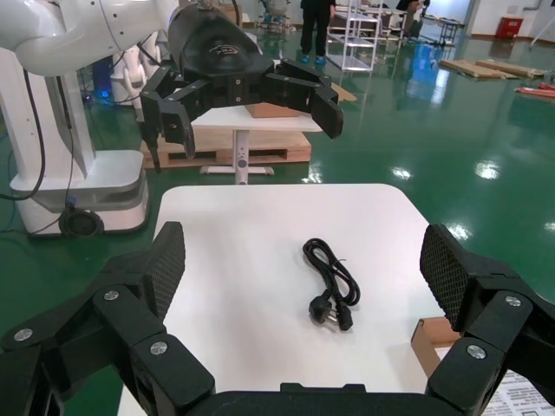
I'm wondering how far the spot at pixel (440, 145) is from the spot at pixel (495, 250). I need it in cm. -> 126 centimetres
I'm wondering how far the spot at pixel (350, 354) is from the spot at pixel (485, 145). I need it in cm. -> 290 centimetres
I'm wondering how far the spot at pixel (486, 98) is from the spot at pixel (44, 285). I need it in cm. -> 414 centimetres
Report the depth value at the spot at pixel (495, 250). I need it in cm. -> 187 centimetres
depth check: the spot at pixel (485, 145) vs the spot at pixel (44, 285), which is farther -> the spot at pixel (485, 145)
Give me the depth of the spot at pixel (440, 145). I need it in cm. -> 291 centimetres
